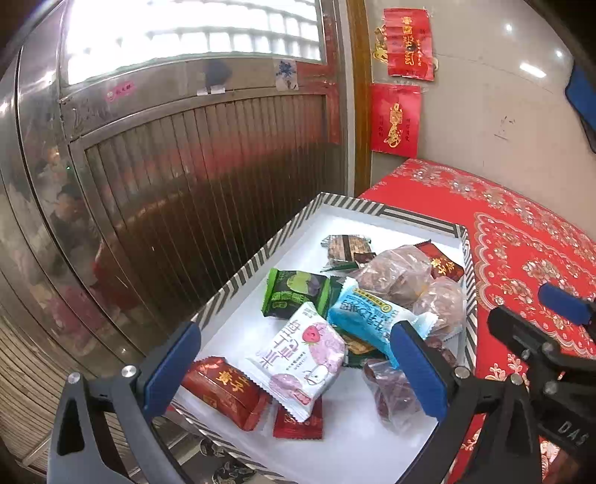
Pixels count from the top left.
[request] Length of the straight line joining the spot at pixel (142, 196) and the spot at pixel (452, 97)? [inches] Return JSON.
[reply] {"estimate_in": 33.4}
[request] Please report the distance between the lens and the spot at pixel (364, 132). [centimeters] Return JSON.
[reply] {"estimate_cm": 67.7}
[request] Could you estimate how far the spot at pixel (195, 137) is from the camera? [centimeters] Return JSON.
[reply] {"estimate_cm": 33.2}
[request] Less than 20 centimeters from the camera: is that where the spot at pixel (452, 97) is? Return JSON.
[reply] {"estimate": false}
